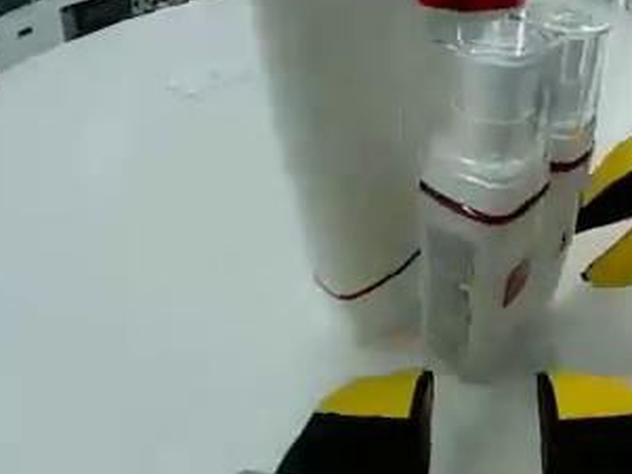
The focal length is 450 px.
Give the depth of the round white bench near [101, 267] relative to the camera. [m]

0.233 meters

Give the depth of the point at [519, 286] relative to the camera. [m]

0.121 meters

Give the depth of the point at [303, 95] relative to the camera. [m]

0.106 meters

Give the depth of the point at [345, 353] relative to the camera. [m]

0.174 meters

